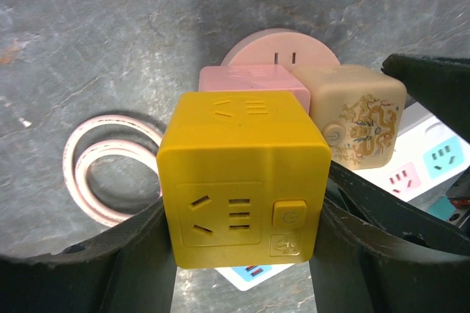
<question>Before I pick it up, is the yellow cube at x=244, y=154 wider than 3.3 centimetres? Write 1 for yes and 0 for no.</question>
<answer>1</answer>
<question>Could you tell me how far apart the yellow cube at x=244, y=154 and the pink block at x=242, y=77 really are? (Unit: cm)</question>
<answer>Straight line: 9.3 centimetres.</answer>
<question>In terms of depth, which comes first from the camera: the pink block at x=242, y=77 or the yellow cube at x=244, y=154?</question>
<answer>Should be the yellow cube.</answer>
